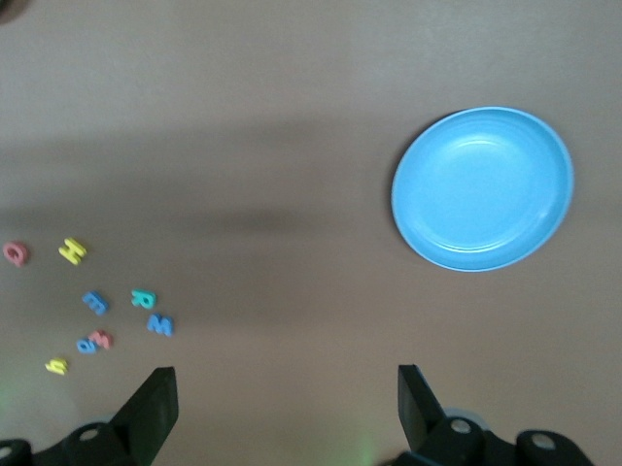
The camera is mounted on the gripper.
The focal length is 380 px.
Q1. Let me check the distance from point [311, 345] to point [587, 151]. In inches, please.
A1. roughly 17 inches

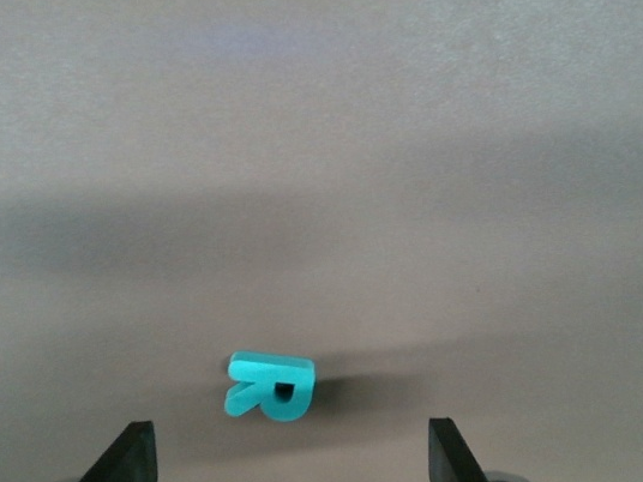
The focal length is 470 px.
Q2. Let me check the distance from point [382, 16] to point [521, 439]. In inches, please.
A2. roughly 7 inches

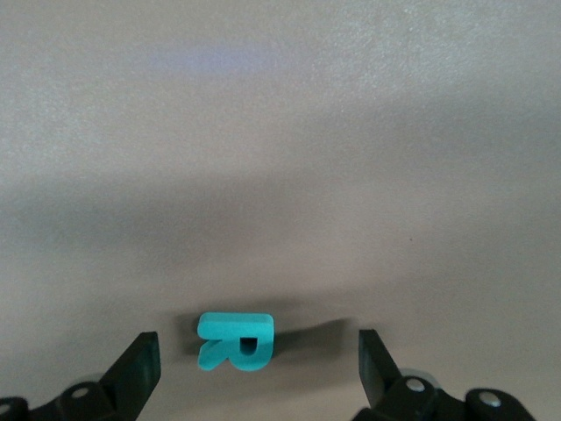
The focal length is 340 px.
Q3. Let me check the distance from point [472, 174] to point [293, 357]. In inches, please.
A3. roughly 5 inches

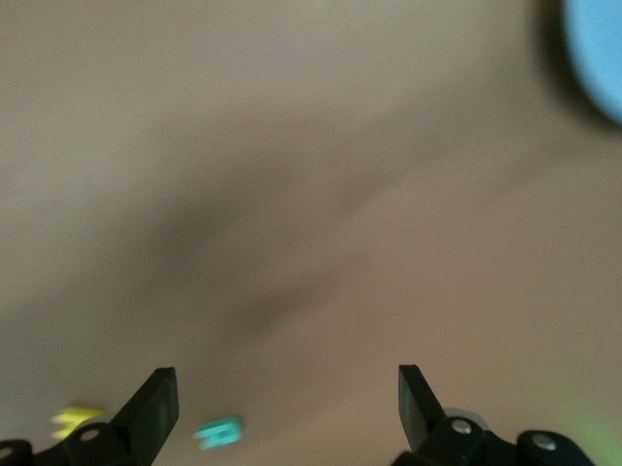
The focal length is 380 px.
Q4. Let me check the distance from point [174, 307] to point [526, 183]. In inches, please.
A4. roughly 11 inches

